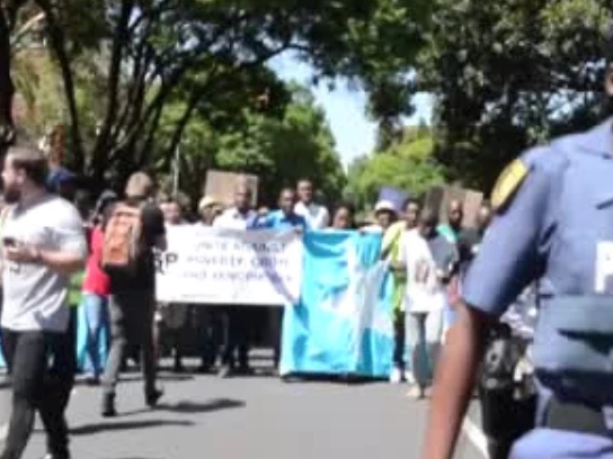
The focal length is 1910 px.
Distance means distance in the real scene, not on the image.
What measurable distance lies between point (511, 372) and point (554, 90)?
3414cm

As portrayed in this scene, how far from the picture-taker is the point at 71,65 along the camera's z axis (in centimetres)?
4324

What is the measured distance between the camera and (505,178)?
3.78m

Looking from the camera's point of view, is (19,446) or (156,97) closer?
(19,446)

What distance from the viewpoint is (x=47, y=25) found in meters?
37.4

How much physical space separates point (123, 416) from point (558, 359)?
33.2ft

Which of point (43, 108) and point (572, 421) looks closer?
point (572, 421)

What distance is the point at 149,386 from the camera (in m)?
14.2

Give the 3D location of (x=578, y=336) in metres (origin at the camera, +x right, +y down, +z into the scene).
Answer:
(0.52, 0.20, 3.62)

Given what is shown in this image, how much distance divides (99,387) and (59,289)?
19.5 ft

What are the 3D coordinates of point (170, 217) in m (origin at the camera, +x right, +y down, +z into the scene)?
(-1.37, -0.12, 19.29)

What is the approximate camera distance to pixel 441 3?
38707 millimetres

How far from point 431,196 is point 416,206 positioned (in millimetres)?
1578

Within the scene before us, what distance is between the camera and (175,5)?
37.6 meters

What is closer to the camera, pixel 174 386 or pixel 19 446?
pixel 19 446

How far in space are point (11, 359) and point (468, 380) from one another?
649cm

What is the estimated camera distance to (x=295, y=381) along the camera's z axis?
17444 mm

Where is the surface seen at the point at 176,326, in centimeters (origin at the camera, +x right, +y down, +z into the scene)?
(-126, 94, 1845)

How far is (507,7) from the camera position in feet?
123

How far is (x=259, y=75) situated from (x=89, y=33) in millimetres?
3698

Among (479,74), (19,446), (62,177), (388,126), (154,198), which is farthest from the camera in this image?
(388,126)

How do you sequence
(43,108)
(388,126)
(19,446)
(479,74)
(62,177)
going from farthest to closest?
(43,108) > (388,126) > (479,74) > (62,177) > (19,446)

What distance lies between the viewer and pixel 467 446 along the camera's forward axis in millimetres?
12551
